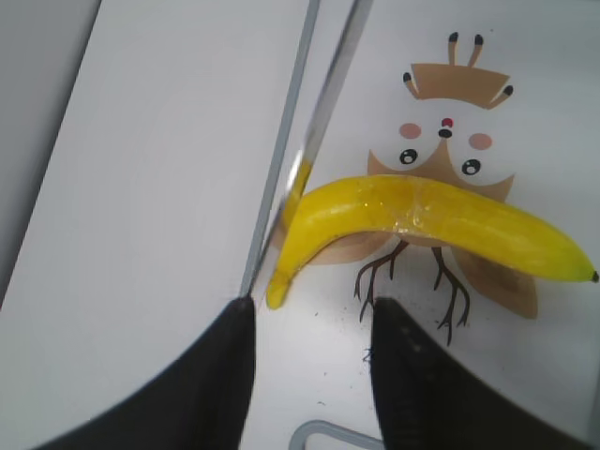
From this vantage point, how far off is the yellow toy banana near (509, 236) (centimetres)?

approx. 25.2 cm

